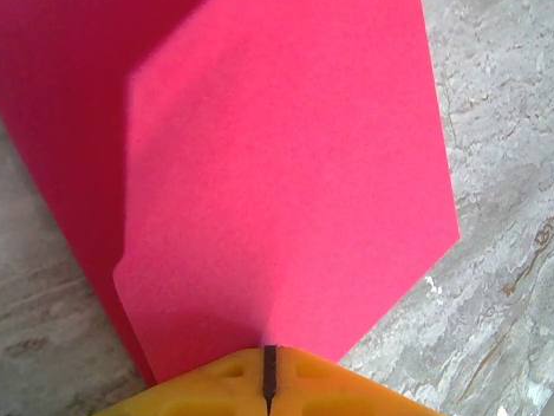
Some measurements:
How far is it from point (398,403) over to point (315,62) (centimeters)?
6.2
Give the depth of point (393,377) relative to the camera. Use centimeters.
12.8
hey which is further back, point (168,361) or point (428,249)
point (428,249)
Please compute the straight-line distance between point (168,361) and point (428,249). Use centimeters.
7.9
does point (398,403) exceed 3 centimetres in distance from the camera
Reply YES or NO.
YES
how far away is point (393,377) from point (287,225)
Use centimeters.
6.4
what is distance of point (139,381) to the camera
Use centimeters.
7.8
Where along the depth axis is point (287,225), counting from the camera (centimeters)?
9.2
